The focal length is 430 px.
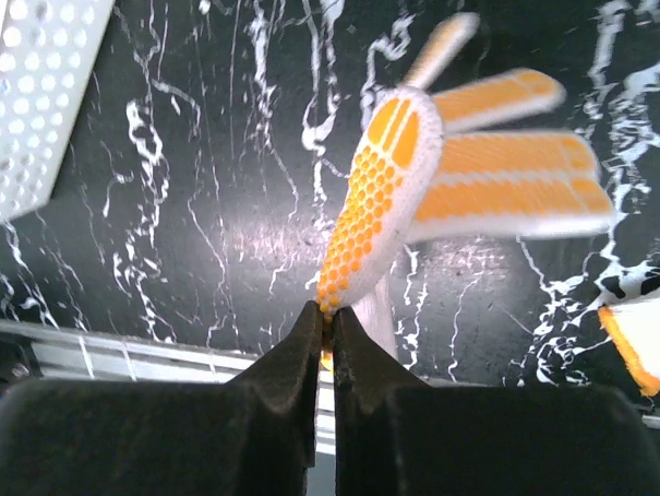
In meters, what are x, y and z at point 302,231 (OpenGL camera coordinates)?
(-0.019, 0.012, -0.302)

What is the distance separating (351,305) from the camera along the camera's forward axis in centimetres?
13.7

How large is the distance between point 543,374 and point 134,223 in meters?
0.33

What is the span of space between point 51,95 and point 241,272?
0.555 ft

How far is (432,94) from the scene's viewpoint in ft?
0.81

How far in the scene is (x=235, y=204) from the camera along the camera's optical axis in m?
0.31

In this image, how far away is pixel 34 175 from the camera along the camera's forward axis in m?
0.31

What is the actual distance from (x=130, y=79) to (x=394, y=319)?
0.25 m

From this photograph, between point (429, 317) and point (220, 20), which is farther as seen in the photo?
point (429, 317)

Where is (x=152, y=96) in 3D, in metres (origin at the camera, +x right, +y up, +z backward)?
(-0.121, 0.103, -0.293)

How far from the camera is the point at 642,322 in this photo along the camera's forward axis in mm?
247

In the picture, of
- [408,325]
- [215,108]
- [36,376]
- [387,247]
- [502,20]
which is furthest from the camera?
[36,376]

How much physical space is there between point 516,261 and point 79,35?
0.31 meters

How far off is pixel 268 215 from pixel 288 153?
4.7 cm

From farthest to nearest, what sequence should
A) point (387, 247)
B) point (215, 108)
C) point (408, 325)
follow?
point (408, 325)
point (215, 108)
point (387, 247)

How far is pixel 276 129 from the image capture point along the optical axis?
0.914ft

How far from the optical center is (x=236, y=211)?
31.0cm

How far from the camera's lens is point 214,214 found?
0.32 m

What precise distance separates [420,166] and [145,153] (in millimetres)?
248

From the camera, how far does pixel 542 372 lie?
29.6 centimetres

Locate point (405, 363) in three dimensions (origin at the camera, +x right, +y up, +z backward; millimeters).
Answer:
(57, -88, -323)

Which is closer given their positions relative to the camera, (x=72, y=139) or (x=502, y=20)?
(x=502, y=20)

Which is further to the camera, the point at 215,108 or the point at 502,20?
the point at 215,108
